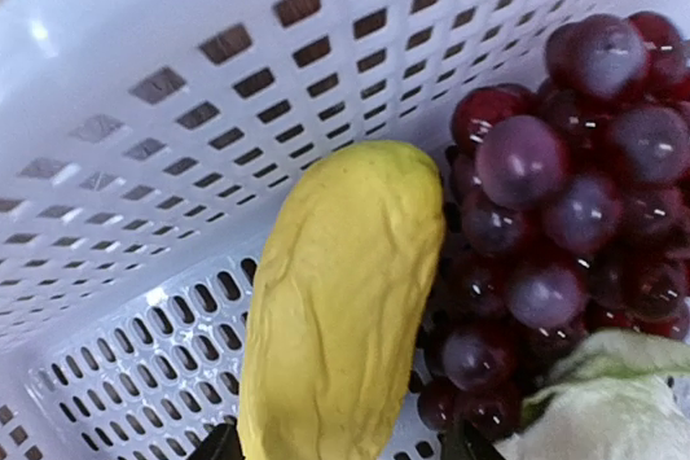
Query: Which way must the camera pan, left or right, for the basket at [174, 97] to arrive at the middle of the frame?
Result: Left
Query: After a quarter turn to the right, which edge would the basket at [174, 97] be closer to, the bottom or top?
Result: Top
